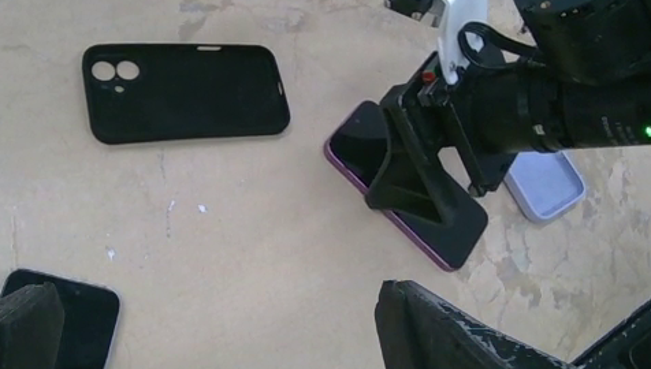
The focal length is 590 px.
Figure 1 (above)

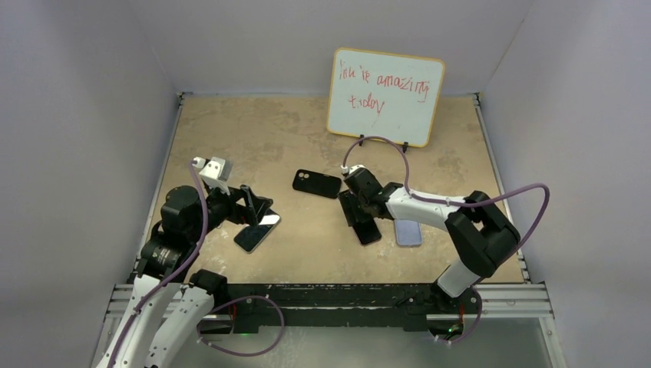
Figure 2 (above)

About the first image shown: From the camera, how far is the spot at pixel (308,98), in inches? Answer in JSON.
{"value_in": 19.0}

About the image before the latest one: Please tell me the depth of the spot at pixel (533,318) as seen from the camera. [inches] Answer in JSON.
{"value_in": 19.5}

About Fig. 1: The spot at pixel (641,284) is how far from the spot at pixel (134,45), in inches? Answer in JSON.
{"value_in": 19.2}

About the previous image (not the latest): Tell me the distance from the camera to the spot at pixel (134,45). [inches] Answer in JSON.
{"value_in": 16.6}

